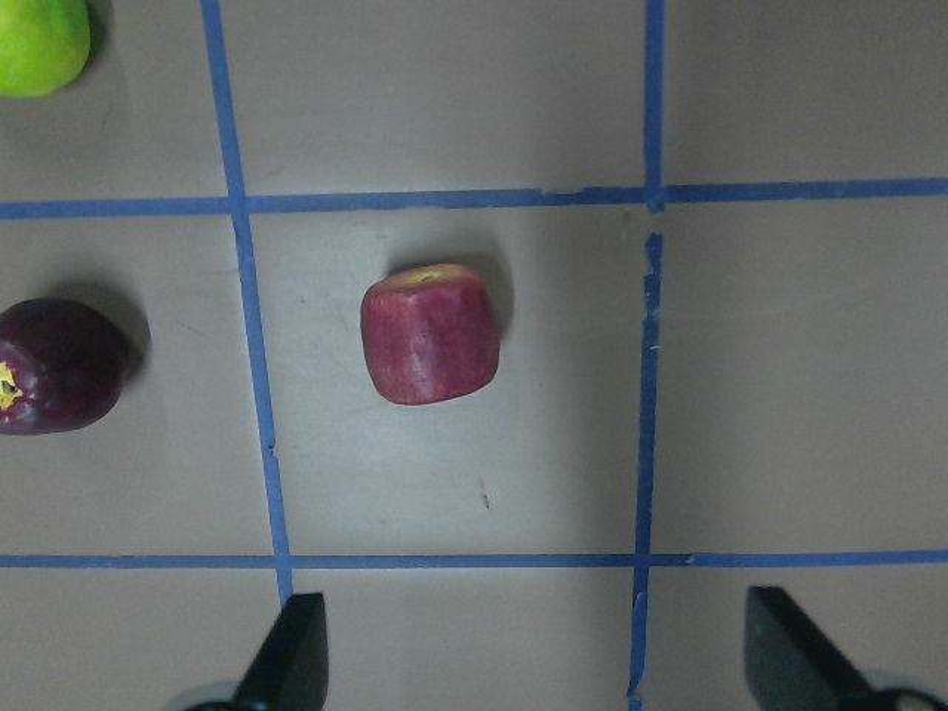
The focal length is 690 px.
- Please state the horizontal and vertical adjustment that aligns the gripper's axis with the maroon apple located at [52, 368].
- 23.7 cm to the left, 3.0 cm up
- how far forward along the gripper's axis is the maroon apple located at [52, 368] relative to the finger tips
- Roughly 20.2 cm
